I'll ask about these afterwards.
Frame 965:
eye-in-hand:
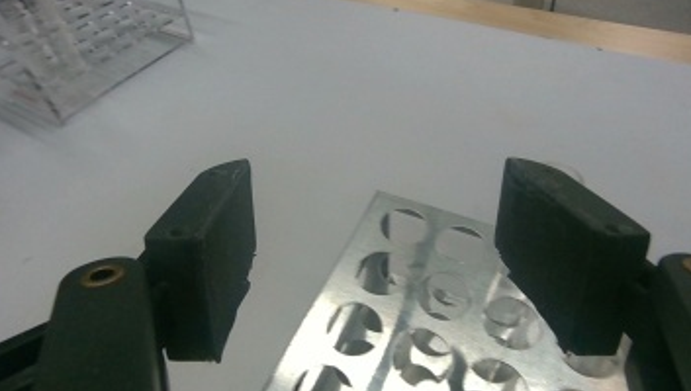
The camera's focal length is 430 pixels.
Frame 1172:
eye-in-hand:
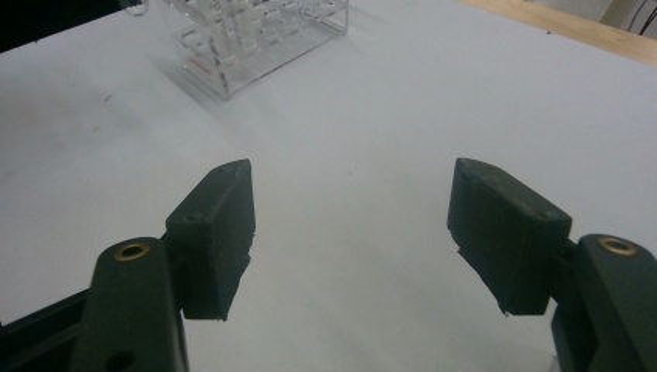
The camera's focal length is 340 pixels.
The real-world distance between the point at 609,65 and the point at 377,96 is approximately 223 millimetres.
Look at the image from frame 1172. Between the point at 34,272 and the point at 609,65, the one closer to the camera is the point at 34,272.
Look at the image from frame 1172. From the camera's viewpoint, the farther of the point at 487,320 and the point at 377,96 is the point at 377,96.
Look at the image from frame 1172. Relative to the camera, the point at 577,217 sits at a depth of 217 millimetres.
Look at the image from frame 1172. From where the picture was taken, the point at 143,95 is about 305 millimetres away.
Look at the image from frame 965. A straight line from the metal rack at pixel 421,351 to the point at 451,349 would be 9 millimetres long.
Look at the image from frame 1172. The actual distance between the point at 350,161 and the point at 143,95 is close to 203 millimetres.
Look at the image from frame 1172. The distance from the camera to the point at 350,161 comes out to 251 millimetres.
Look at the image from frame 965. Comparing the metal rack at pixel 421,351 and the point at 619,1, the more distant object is the point at 619,1.
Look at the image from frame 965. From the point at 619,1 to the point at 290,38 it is 2049 millimetres.
